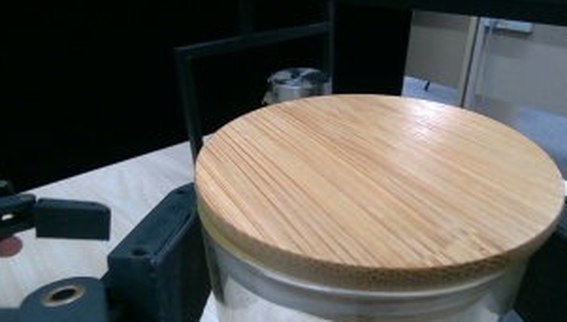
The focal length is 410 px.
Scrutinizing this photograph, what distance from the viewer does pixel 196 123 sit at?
400 millimetres

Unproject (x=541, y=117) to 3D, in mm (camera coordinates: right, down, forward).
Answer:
(1522, -257, 2303)

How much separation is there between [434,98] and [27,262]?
2.61 m

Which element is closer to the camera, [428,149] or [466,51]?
[428,149]

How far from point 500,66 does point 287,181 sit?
171.8 cm

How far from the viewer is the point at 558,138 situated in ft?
6.81

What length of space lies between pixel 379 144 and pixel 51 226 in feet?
0.77

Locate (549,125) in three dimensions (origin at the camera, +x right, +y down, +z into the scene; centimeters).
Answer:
(151.4, -20.6, 221.9)

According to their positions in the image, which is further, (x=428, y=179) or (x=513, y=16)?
(x=513, y=16)

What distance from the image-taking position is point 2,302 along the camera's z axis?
0.29 m

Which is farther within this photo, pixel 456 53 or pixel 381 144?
pixel 456 53

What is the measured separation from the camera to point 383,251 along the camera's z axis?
49 millimetres

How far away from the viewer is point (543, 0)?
31.6cm

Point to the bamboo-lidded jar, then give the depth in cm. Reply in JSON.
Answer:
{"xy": [379, 234], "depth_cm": 5.1}

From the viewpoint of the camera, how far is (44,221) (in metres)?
0.24

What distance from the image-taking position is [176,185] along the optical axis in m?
0.43

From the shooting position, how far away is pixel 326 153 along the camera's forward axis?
7.0 centimetres

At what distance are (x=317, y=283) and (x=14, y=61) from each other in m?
0.89
